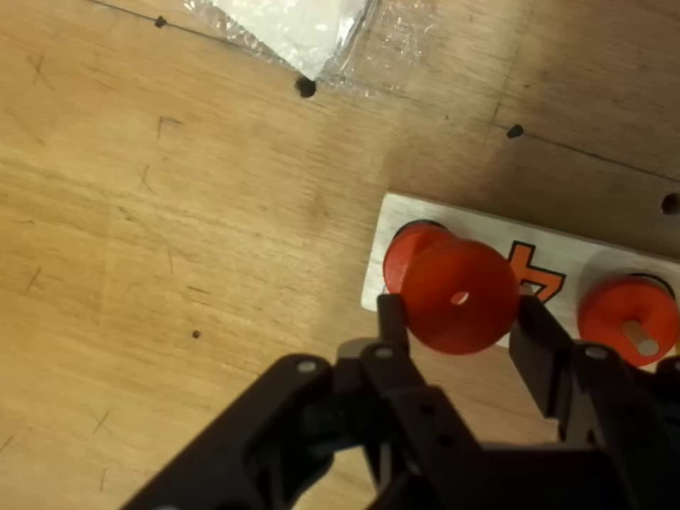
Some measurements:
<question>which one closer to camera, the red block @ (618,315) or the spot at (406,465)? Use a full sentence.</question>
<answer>Of the two, the red block @ (618,315) and the spot at (406,465), the one nearest the camera is the spot at (406,465).</answer>
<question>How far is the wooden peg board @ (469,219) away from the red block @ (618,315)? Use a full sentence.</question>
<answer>The estimated distance from the red block @ (618,315) to the wooden peg board @ (469,219) is 69 mm.</answer>
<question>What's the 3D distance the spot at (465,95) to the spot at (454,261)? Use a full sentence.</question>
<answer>Measured in 3D, the distance from the spot at (465,95) to the spot at (454,261) is 87 mm.</answer>
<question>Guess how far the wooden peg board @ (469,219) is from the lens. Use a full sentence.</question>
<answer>Judging by eye, the wooden peg board @ (469,219) is 220 mm from the camera.</answer>
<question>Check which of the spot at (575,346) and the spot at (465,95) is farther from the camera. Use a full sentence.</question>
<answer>In this photo, of the spot at (575,346) and the spot at (465,95), the more distant one is the spot at (465,95).</answer>
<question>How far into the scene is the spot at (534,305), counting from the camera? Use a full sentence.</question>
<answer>The spot at (534,305) appears at a camera distance of 153 mm.</answer>
